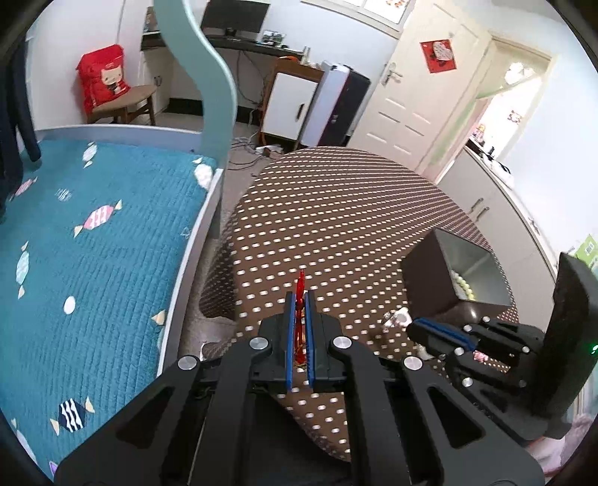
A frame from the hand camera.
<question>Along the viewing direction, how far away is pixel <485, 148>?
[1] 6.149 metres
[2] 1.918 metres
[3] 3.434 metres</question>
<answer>3</answer>
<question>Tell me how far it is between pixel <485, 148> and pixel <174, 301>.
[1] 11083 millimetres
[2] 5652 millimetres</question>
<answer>2</answer>
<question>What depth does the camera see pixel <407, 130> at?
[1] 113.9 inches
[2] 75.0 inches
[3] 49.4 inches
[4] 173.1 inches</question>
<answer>2</answer>
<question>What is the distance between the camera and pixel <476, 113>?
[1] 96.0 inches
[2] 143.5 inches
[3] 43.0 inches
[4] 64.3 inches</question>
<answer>4</answer>
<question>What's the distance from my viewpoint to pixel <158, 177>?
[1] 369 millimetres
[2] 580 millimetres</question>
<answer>2</answer>
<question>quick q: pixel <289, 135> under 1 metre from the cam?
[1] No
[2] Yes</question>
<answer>1</answer>
